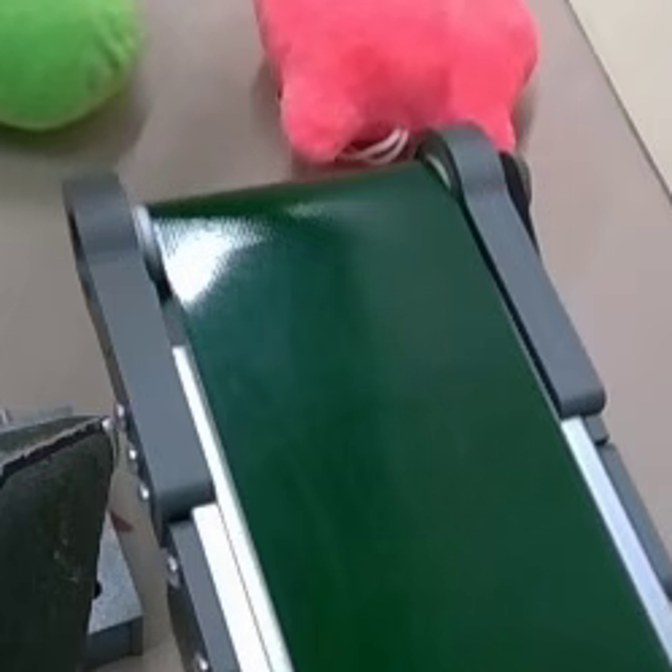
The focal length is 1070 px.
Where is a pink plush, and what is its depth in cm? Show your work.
Pixel: (395, 36)
Opposite edges: (263, 49), (535, 26)
Span in the image = √((535 - 263)² + (49 - 26)²) = 273 px
True span ≈ 8.8 cm
Depth = focal length × true span / span in the image = 1070 × 8.8 / 273 = 34.5 cm
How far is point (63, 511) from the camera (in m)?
0.083
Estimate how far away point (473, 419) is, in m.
0.239
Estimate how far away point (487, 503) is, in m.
0.229
